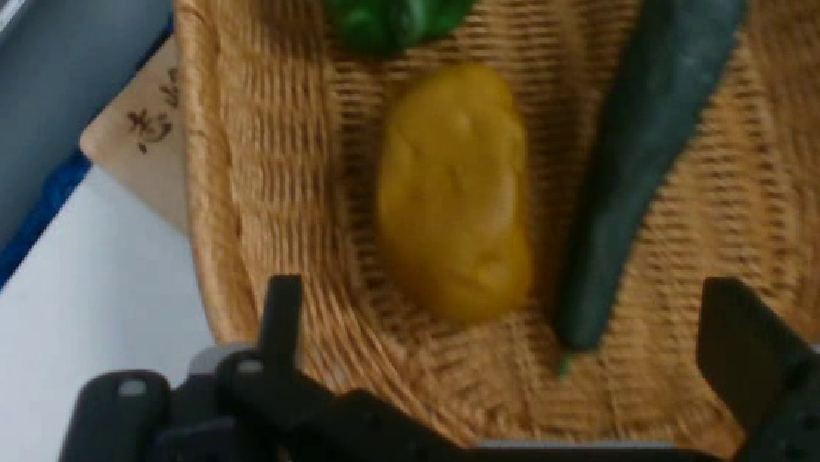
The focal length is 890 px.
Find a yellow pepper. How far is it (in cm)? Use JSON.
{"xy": [452, 171], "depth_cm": 30.5}
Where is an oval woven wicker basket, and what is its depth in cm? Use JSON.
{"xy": [283, 108], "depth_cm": 36.3}
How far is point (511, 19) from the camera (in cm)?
37.9
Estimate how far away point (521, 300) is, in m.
0.307
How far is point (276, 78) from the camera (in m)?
0.366
